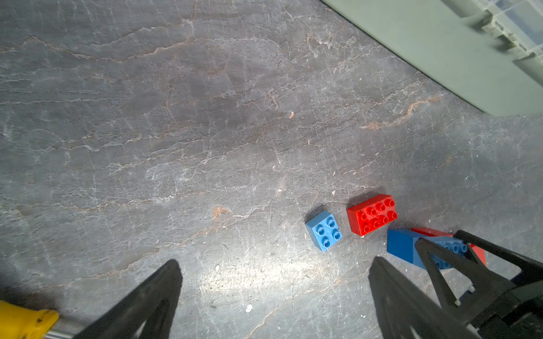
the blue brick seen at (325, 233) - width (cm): 3.6
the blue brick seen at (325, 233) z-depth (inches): 8.9
